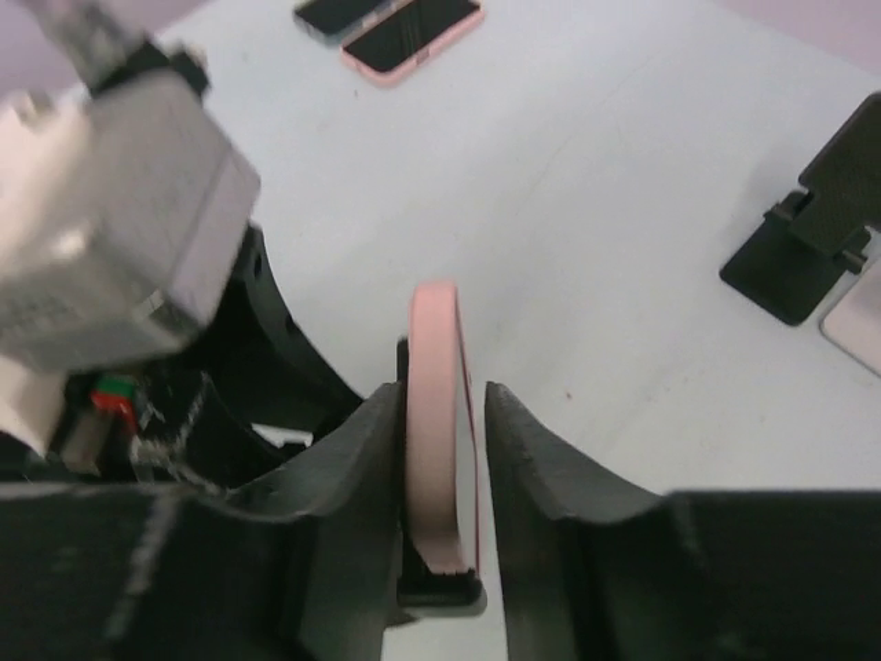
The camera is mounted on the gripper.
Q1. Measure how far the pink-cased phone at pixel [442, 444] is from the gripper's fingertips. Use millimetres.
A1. 26 mm in a straight line.

